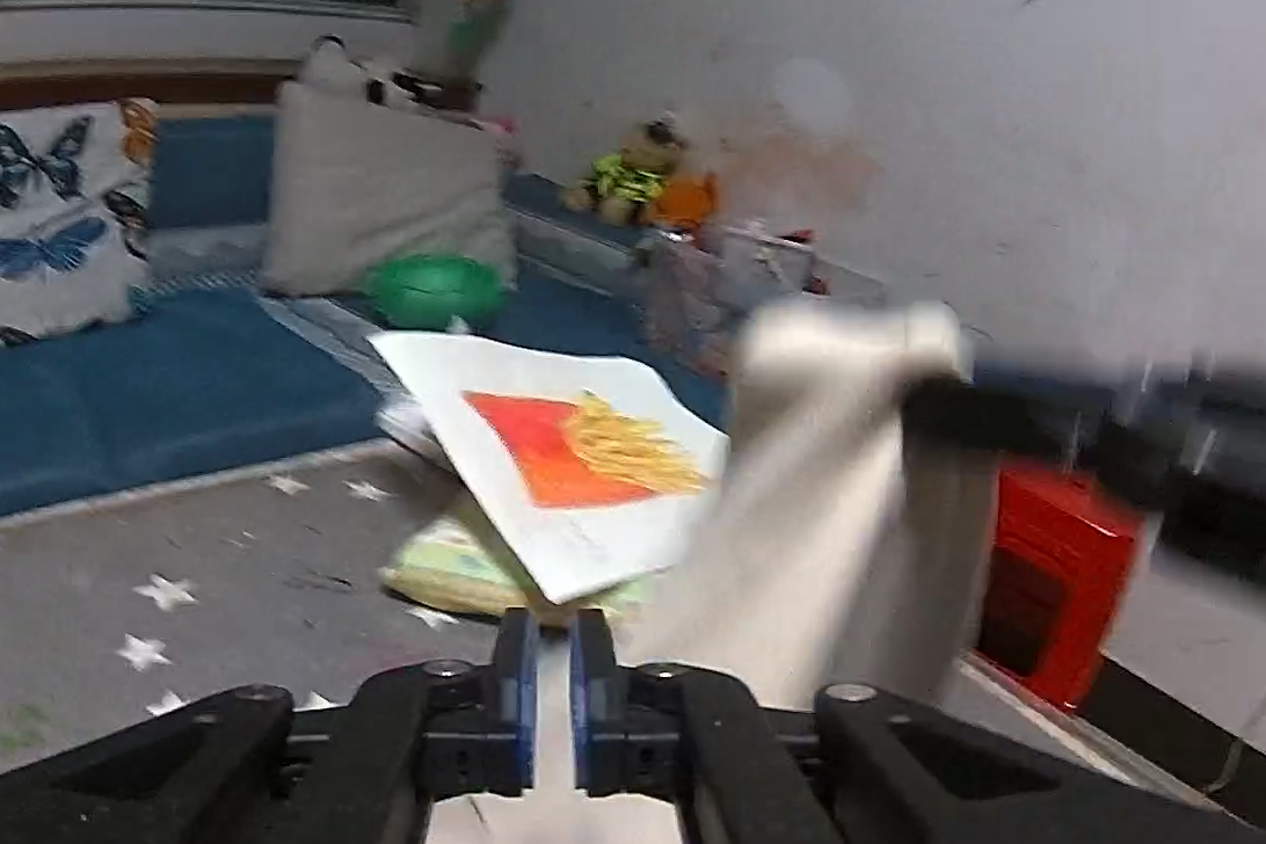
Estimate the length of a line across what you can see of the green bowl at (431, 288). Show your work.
Physical size ~ 28.9 cm
Edges: (361, 293), (507, 293)
Apparent size = 507 - 361 = 146 px
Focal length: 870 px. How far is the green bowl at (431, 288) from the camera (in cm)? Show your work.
Distance = focal length * physical size / apparent size = 870 * 28.9 / 146 = 172.2 cm
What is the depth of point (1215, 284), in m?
1.090
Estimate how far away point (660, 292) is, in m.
1.681
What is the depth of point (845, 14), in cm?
152.4
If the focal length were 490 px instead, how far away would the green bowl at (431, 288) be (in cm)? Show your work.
Distance = focal length * physical size / apparent size = 490 * 28.9 / 146 = 97.0 cm
